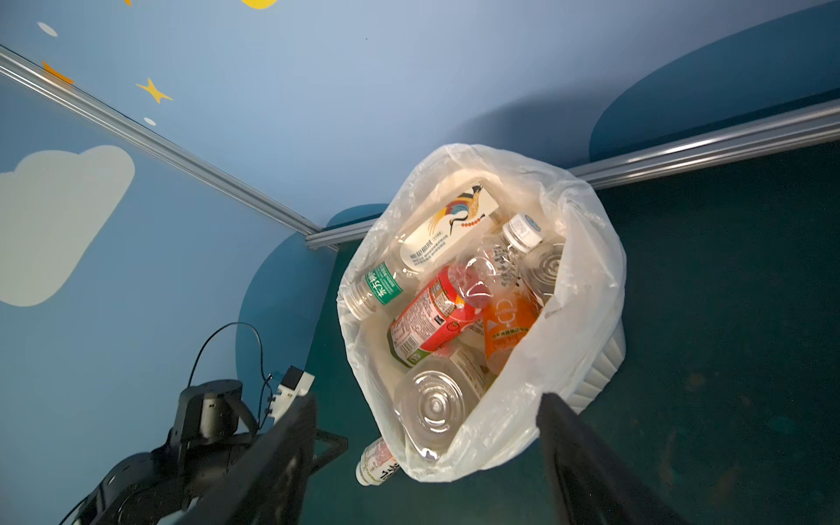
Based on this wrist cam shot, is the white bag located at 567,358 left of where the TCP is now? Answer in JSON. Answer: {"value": false}
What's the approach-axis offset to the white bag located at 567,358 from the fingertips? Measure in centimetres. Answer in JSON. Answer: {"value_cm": 8.3}
